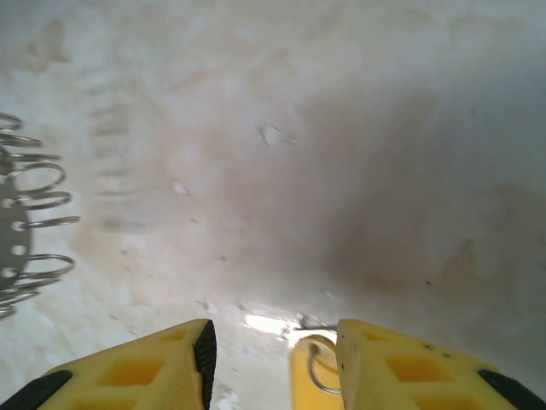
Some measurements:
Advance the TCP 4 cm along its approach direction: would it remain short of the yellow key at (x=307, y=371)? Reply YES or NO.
NO
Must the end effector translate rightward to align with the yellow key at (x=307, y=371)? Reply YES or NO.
YES
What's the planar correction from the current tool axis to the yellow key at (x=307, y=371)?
right 1.2 cm / down 3.7 cm
